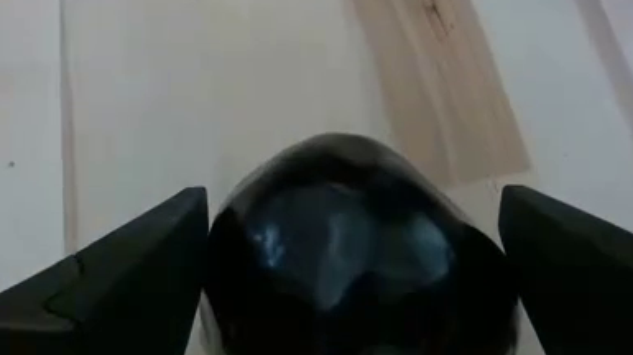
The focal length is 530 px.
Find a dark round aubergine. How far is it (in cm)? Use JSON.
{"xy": [349, 272], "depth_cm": 8.8}
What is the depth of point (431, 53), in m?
0.166
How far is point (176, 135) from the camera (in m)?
0.155
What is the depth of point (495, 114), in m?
0.159
